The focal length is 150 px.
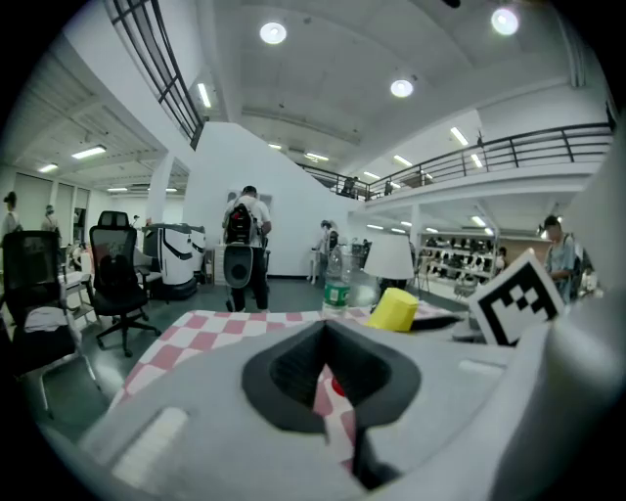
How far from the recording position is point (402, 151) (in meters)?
4.870

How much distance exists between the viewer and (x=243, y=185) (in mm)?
2596

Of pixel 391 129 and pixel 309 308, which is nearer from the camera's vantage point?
pixel 309 308

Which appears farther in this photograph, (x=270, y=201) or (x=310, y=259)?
(x=310, y=259)

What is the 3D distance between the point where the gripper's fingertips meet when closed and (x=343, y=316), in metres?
0.406

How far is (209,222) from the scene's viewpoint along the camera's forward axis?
243.2cm

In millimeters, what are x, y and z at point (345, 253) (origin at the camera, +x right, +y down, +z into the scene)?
(81, 17, 470)

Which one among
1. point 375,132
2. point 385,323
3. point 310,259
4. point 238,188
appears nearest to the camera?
point 385,323

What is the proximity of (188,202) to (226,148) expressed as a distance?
1.345 metres

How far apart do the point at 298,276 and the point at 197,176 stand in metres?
3.049

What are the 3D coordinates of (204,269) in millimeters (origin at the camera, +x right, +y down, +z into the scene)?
(-2014, 364, 2160)

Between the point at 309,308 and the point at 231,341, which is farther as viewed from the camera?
the point at 309,308

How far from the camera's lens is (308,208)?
3.222m

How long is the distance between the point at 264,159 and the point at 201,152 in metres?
1.372

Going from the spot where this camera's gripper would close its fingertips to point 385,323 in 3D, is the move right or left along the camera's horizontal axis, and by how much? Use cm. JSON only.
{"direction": "right", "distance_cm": 7.5}

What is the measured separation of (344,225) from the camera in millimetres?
3698

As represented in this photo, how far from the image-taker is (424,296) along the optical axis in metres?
2.829

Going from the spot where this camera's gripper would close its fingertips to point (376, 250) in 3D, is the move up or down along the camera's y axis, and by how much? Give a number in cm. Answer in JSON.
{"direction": "up", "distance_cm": 4.4}

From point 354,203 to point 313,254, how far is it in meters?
3.169

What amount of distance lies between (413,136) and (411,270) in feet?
16.748

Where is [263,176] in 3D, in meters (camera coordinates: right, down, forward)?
(-1.176, -1.484, 2.736)

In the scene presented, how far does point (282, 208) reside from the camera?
116.00 inches

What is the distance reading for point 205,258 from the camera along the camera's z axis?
214.6 centimetres

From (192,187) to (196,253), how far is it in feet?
4.698

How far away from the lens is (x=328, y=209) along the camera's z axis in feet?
11.329

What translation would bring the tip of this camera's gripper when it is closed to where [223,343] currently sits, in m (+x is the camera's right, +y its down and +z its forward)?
(-0.264, 0.197, 0.195)

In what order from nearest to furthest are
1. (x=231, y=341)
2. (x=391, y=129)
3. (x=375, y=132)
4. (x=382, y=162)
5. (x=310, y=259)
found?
(x=231, y=341) → (x=310, y=259) → (x=391, y=129) → (x=375, y=132) → (x=382, y=162)
